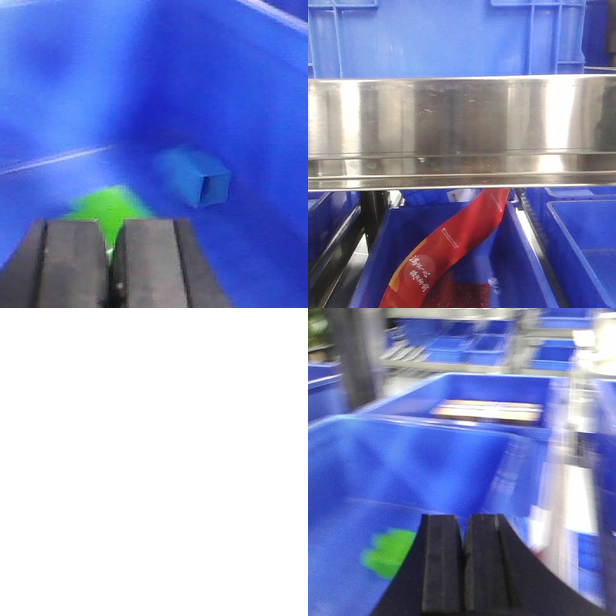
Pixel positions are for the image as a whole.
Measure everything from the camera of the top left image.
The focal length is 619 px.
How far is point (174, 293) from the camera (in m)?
0.093
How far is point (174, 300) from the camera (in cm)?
9.2
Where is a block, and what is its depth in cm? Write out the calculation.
Position in the image: (194, 175)
Opposite edges: (179, 201), (203, 152)
Apparent size = √((203 - 179)² + (201 - 152)²) = 55 px
Actual size ≈ 4.8 cm
Distance = focal length × actual size / apparent size = 619 × 4.8 / 55 = 54.0 cm
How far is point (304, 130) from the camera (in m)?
0.453
